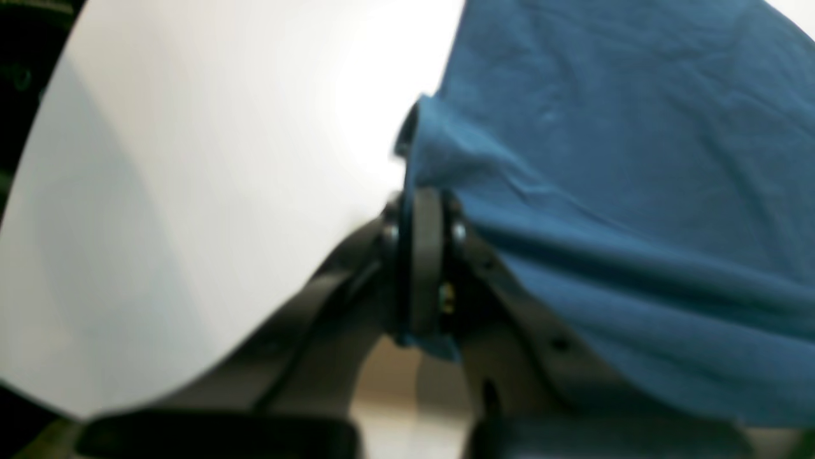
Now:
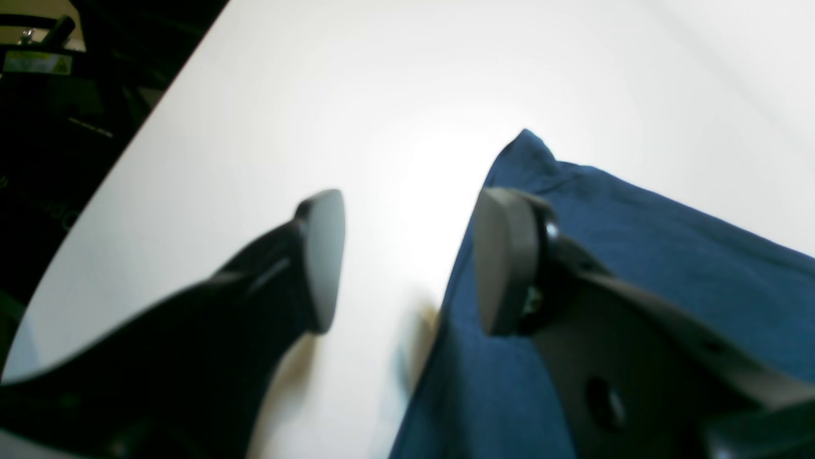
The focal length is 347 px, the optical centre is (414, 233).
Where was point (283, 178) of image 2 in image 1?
out of view
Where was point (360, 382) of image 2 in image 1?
[384, 93]
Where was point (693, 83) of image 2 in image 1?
out of view
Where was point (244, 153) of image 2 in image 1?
out of view
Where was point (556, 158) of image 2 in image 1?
out of view
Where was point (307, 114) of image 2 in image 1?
out of view
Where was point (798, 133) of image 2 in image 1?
out of view
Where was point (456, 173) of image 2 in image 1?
out of view
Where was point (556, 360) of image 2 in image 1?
on the gripper
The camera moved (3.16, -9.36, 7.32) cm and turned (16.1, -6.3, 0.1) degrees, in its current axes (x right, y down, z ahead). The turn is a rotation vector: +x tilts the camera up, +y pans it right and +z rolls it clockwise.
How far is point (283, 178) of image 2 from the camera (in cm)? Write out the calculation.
In image 1: out of view, so can't triangulate
Depth by eye ~ 19.9 cm
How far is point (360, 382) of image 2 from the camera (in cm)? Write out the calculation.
In image 1: (384, 93)
Lens distortion: small
Corrected for the turn = (384, 93) rotated by (-16.1, 6.3, -0.1) degrees = (423, 198)
Shift in y = 198 - 382 = -184 px
Pixels from centre = 198 - 233 = -35 px
Depth = (focal length * move down - pixels from centre * move ahead) / shift = (347 * (-9.36) - (-35) * 7.32) / (-184) = (-3247.92 - (-256.2)) / (-184) = -2991.72 / (-184) = 16.3 cm
